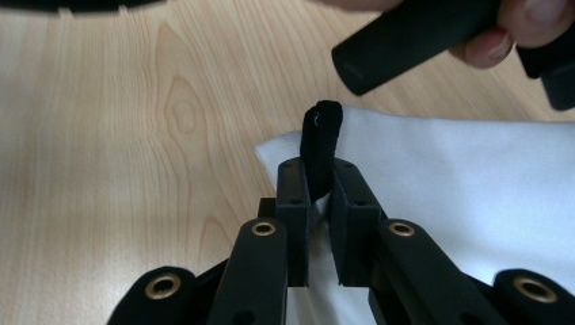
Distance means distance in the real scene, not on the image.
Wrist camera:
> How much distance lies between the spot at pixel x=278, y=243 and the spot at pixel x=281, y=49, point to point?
0.177 m.
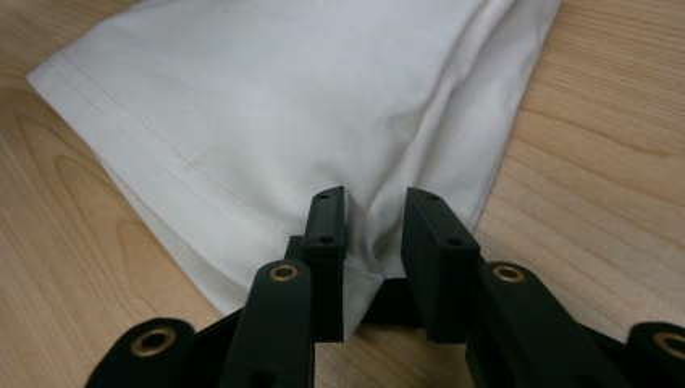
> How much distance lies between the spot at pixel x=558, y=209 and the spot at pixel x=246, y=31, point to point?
0.154 m.
